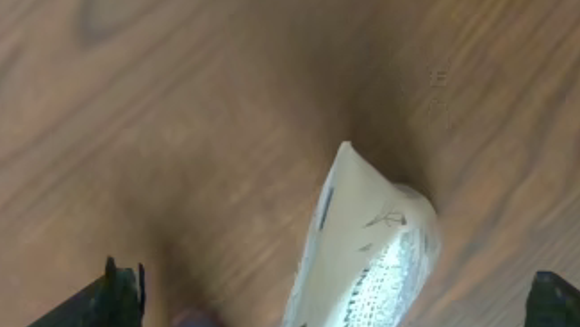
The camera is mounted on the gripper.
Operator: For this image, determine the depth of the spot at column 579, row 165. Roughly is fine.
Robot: 0.28 m
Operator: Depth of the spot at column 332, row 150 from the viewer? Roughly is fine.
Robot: 0.32 m
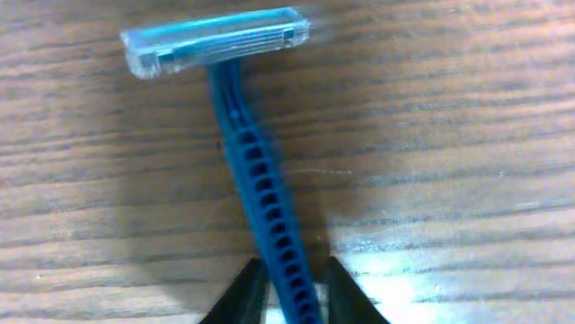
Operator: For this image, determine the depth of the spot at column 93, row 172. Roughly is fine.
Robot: 0.09 m
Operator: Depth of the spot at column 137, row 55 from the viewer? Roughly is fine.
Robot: 0.08 m
